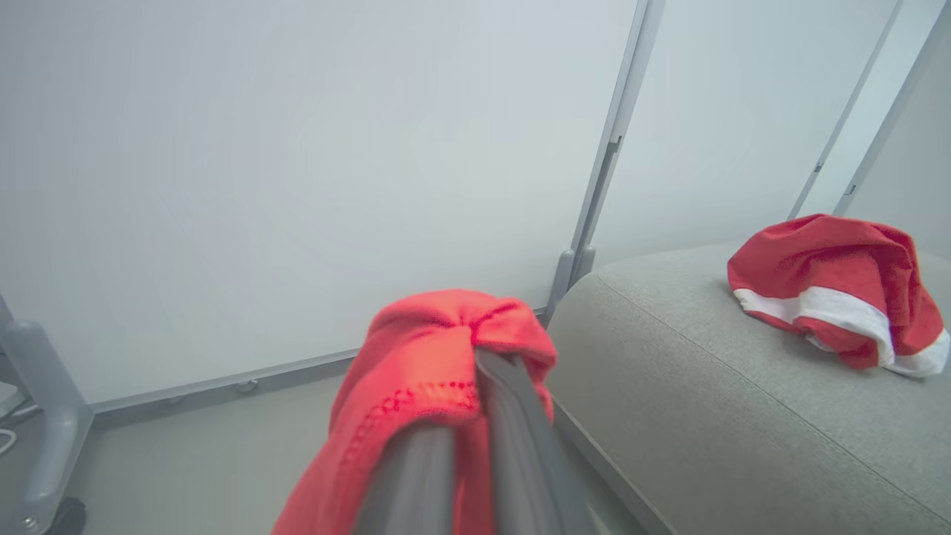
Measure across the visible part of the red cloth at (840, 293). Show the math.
Physical size ~ 13.7 cm
Endpoints: (832, 350), (852, 219)
Size in the image = sqrt((852 - 832)**2 + (350 - 219)**2) = 133 px
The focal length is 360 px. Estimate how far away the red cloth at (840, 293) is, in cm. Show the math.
Distance = focal length * physical size / size in the image = 360 * 13.7 / 133 = 37.1 cm
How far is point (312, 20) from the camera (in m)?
0.439
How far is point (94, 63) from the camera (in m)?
0.361
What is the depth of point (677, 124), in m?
0.854
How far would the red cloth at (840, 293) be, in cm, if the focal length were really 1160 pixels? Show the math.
Distance = focal length * physical size / size in the image = 1160 * 13.7 / 133 = 119.5 cm
